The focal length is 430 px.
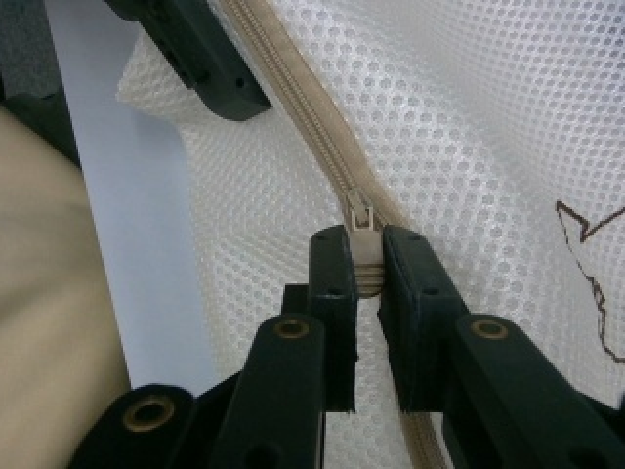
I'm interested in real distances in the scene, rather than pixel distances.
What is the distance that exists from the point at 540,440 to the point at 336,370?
3.7cm

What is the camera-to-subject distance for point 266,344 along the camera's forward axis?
65 mm

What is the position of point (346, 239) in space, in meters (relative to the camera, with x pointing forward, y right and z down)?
(0.096, 0.008, 0.001)

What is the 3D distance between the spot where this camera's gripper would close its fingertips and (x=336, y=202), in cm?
1.6

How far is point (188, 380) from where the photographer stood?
16.5 centimetres

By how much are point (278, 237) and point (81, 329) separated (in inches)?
5.38

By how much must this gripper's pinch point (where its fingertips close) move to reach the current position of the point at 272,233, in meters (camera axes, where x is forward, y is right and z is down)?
(0.023, -0.025, -0.007)

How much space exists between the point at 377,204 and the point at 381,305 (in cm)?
2.4

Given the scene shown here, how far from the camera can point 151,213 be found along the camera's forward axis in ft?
0.587

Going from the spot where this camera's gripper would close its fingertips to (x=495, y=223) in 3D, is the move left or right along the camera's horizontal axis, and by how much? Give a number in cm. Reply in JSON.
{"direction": "right", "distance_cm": 2.9}

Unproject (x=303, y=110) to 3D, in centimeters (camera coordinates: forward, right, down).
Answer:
(10.0, -0.2, -2.9)

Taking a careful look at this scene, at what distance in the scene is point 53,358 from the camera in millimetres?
204

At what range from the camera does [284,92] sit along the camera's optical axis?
10.3 centimetres

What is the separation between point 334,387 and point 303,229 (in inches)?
2.27

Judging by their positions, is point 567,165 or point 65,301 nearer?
point 567,165

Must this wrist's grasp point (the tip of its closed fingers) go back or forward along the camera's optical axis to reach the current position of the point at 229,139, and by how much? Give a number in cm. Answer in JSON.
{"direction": "forward", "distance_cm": 4.3}

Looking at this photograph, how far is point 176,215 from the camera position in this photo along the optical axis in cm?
17.7

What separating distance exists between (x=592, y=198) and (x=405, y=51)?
0.309ft

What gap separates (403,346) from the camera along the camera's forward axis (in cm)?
7.8

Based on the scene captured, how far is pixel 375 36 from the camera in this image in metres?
0.102

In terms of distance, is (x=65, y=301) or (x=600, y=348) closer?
(x=600, y=348)

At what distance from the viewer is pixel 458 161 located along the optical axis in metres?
0.096

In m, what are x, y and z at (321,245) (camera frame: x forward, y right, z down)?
(0.092, 0.002, 0.002)

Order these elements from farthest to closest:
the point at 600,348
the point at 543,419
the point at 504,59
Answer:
1. the point at 504,59
2. the point at 600,348
3. the point at 543,419

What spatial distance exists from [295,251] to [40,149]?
0.628 feet

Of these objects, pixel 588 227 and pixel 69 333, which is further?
pixel 69 333

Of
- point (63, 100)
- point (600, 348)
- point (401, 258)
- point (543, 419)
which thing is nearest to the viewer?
point (543, 419)
